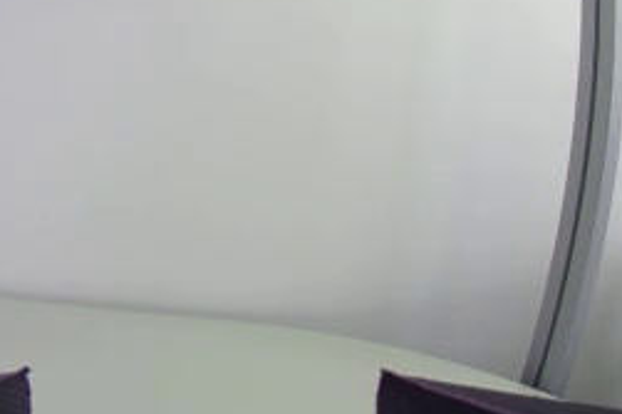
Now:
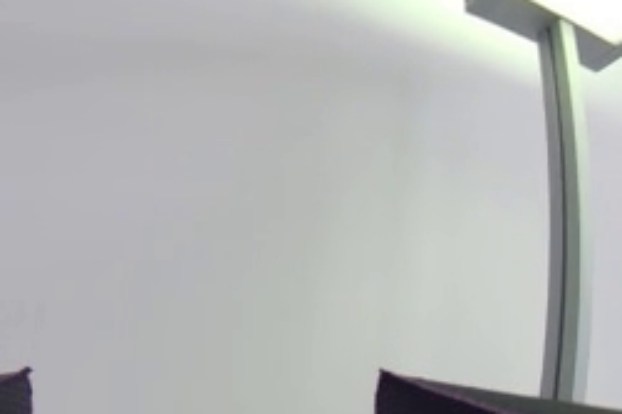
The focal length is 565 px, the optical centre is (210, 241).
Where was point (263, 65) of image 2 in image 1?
out of view
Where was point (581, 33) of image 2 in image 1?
out of view
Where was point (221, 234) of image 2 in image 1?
out of view
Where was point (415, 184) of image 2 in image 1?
out of view
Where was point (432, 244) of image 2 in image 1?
out of view
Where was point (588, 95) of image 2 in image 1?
out of view
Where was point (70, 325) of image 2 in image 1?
out of view
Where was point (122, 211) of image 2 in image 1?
out of view
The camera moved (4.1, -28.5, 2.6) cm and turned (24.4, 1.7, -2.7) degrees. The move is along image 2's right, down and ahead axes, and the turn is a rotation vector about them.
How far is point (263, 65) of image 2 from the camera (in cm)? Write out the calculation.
Same point in image 1: out of view, so can't triangulate
Depth by eye ≈ 93.9 cm
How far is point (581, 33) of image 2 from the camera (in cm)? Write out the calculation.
Same point in image 1: out of view, so can't triangulate
Depth by eye ≈ 74.6 cm
